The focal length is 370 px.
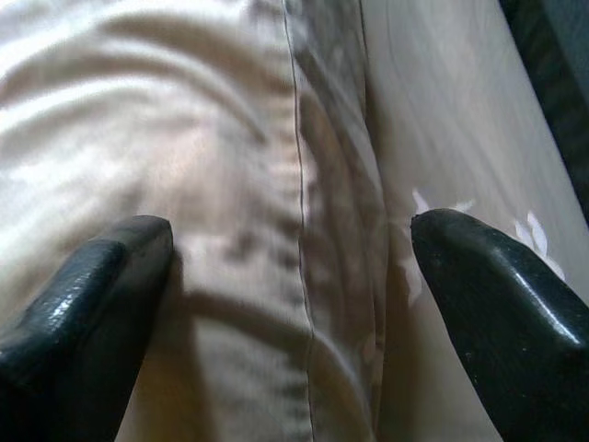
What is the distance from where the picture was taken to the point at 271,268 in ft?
0.340

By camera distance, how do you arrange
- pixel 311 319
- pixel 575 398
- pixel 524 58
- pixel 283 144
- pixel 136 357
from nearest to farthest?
pixel 575 398 < pixel 136 357 < pixel 311 319 < pixel 283 144 < pixel 524 58

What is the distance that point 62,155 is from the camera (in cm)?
11.6

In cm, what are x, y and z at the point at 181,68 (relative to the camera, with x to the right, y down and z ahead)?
(-3.9, -5.3, 13.0)

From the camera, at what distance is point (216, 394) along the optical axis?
0.284ft

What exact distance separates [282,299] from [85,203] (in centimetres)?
6.3

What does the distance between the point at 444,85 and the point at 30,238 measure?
0.301 metres

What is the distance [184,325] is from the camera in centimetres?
9.1

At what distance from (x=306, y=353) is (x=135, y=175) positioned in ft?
0.232

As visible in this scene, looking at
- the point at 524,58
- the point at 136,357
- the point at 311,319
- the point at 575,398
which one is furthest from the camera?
the point at 524,58

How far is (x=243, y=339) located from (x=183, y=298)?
0.018 m

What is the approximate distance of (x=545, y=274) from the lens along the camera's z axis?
0.210ft

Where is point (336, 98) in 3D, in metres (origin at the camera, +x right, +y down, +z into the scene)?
(0.020, -0.054, 0.167)

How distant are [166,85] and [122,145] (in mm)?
28

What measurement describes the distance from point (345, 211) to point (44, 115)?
0.113 metres

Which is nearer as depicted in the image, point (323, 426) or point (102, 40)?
point (323, 426)

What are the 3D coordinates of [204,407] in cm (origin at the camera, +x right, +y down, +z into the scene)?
(-2.0, 4.4, 8.5)

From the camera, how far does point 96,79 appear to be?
0.130 m

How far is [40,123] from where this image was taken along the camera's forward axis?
0.125 m

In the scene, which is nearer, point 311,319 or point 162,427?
point 162,427

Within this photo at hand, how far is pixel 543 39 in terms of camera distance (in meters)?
0.293

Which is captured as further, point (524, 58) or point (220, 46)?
point (524, 58)

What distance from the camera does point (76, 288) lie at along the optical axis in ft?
0.204
